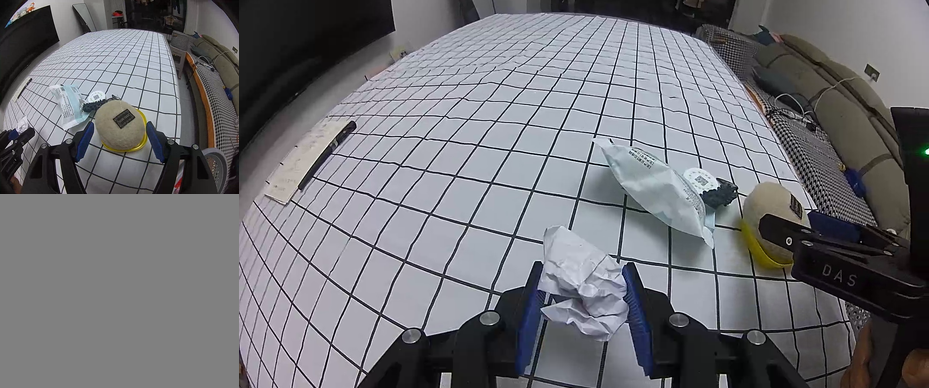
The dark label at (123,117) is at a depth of 11.2 cm.
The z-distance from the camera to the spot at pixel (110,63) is 28.0 cm.
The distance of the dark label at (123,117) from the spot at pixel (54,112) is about 18.0 cm.
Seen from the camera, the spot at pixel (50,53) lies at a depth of 106.6 cm.
